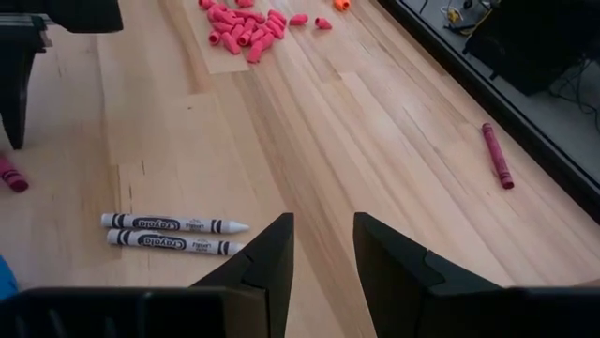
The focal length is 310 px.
[request] Fingertips to the dark red crayon @ (x=502, y=172), what's the distance in centimeters?
[reply] Looks like 26 cm.
